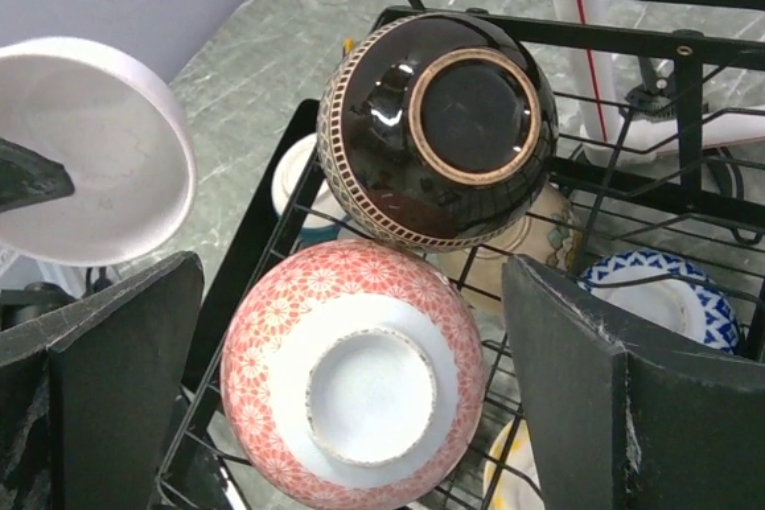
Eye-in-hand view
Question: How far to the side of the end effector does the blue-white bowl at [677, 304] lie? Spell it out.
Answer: One hundred ninety millimetres to the right

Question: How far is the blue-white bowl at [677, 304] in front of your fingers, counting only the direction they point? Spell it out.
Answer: Ninety-one millimetres

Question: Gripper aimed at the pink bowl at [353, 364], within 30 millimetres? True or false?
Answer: False

